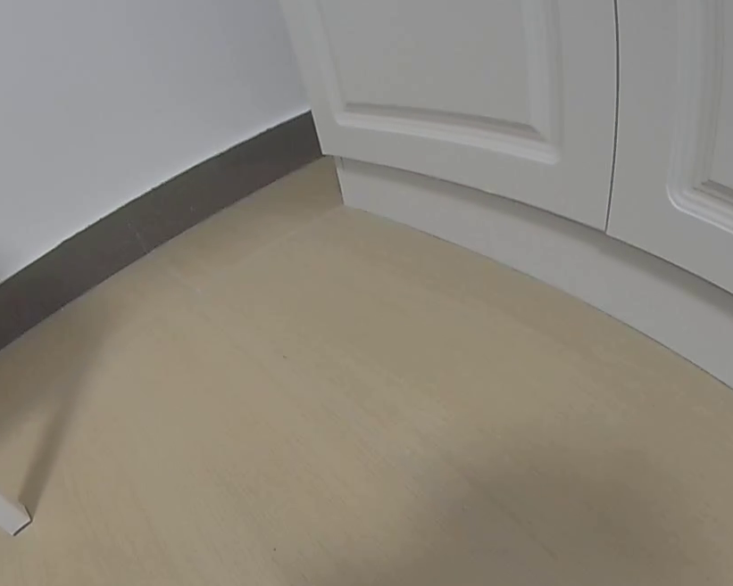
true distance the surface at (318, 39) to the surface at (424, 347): 15.1 inches
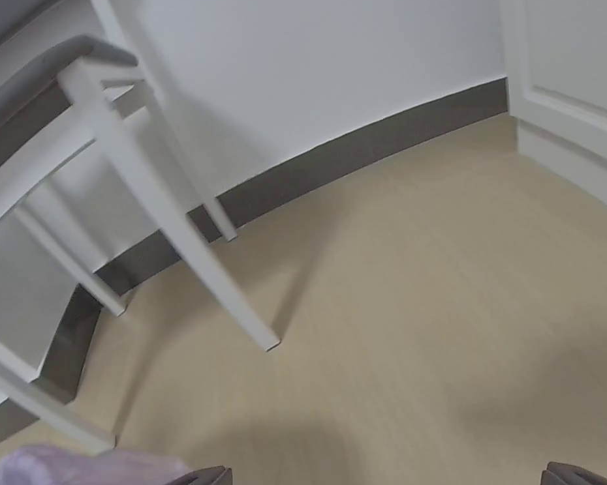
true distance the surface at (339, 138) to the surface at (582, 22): 21.0 inches
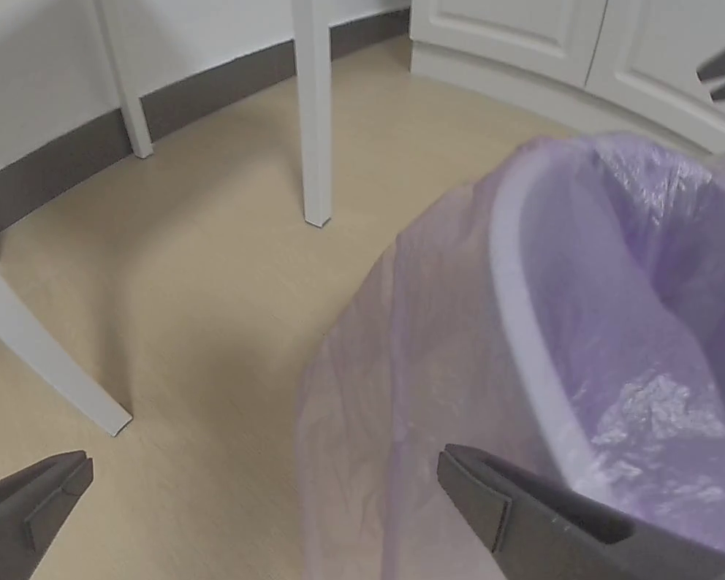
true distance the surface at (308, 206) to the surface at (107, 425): 13.0 inches
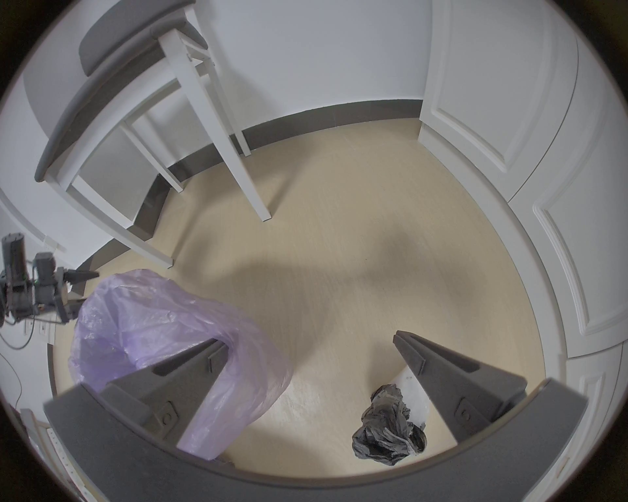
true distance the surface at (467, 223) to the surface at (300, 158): 21.2 inches
